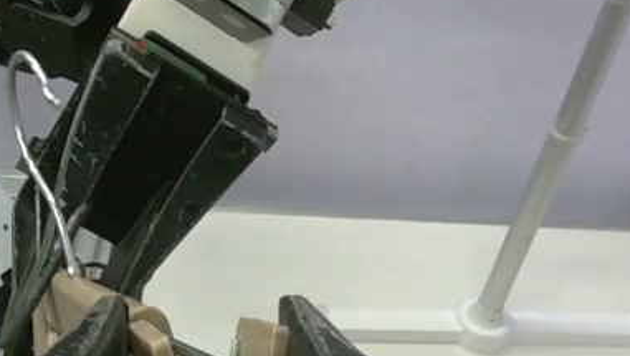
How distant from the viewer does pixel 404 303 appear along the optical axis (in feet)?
2.645

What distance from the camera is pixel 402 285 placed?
2.715ft

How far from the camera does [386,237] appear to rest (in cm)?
88.8

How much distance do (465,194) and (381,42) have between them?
259mm

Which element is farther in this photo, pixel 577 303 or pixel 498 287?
pixel 577 303

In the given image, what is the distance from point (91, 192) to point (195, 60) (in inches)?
2.62

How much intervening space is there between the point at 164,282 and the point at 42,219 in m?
0.511

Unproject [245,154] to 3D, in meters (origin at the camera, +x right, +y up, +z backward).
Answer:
(-0.028, 0.009, -0.287)

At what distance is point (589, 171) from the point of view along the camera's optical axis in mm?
976

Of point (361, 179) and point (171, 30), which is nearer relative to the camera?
point (171, 30)

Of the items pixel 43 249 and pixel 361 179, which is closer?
pixel 43 249

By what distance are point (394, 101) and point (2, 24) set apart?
1.878 ft

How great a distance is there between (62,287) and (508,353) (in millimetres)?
610

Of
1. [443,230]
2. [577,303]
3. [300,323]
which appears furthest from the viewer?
[443,230]

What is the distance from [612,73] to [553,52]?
83mm

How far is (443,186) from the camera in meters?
0.973

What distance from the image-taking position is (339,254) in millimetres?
857

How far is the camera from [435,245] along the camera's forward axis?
2.912 feet

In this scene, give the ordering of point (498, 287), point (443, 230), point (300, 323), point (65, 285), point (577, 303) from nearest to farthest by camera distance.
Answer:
point (300, 323), point (65, 285), point (498, 287), point (577, 303), point (443, 230)

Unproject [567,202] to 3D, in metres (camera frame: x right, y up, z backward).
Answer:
(0.331, -0.035, -1.008)

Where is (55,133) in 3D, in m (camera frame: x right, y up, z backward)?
(-0.114, 0.020, -0.304)

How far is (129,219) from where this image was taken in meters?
0.304

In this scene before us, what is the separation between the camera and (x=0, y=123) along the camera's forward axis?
2.833ft
